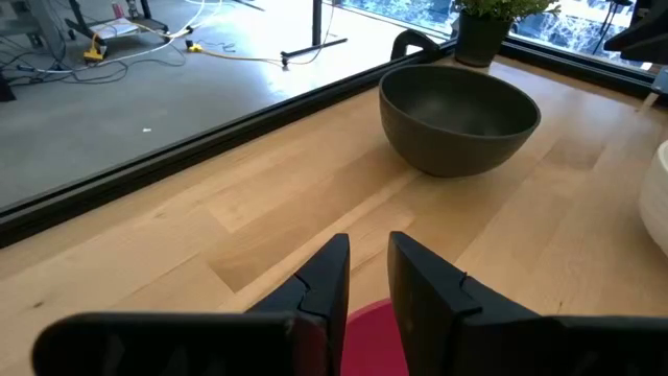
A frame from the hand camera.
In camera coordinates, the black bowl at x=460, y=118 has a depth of 388 millimetres.
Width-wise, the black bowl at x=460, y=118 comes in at 142 millimetres.
